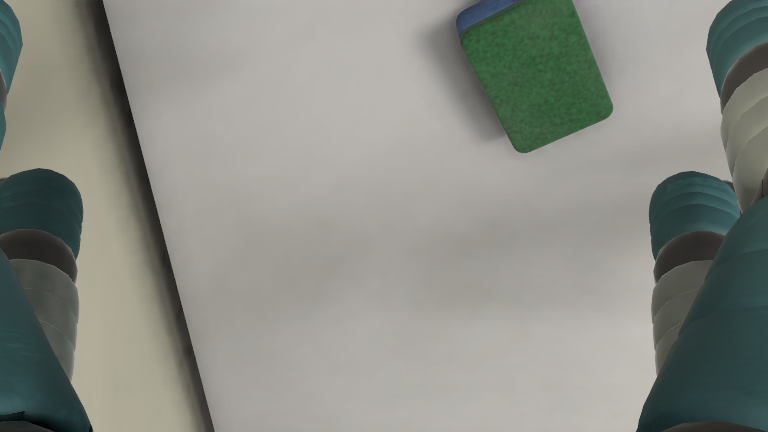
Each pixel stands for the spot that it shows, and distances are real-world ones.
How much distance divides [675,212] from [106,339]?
1.364ft

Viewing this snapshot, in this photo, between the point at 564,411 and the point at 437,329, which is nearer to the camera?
the point at 437,329

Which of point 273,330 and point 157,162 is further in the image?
point 273,330

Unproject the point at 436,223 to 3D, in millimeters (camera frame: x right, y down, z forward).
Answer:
(40, 6, 513)

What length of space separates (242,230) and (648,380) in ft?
1.342

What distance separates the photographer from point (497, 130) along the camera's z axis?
460 millimetres

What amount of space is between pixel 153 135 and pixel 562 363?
0.409 m

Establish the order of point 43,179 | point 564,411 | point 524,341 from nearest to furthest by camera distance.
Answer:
point 43,179 < point 524,341 < point 564,411

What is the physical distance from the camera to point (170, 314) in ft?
1.974

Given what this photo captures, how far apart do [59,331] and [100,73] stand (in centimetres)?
38.0

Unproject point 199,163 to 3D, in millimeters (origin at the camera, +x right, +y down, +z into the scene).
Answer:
(-129, -37, 475)

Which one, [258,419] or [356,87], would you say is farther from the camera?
[258,419]

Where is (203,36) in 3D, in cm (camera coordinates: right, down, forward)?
(-11.0, -11.0, 41.3)

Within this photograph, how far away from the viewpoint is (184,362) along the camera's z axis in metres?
0.648

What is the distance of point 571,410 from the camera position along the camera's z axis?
675mm

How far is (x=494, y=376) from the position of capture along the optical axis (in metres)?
0.637

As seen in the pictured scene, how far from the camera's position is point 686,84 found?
17.30 inches

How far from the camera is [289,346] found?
1.985 ft

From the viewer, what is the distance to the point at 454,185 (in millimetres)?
490

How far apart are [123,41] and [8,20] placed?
1.083 feet

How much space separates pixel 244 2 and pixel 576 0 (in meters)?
0.197

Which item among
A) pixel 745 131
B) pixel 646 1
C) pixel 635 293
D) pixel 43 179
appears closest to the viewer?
pixel 745 131

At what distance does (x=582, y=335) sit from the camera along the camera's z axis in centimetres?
60.1
